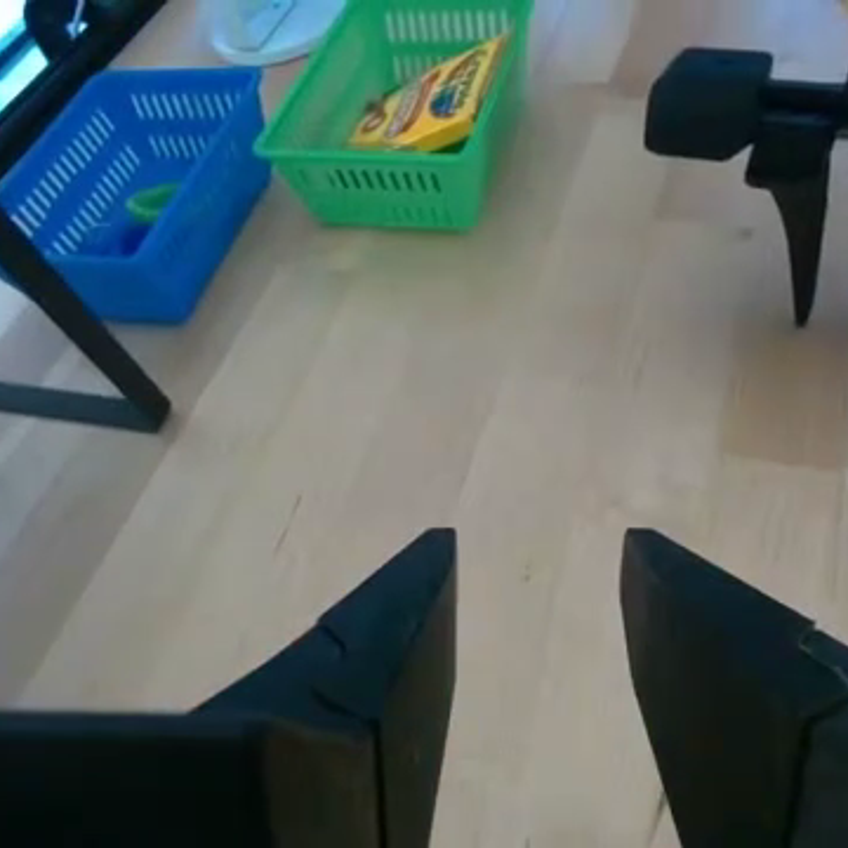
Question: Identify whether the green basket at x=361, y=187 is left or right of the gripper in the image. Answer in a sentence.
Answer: The green basket at x=361, y=187 is positioned to the gripper's left.

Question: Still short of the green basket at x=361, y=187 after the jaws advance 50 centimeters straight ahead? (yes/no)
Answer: No

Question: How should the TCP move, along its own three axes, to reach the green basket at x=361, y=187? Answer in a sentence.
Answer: Measured from the fingertips in the gripper's own frame, the green basket at x=361, y=187 lies 6.3 centimeters to the left, 4.0 centimeters up and 30.2 centimeters forward.

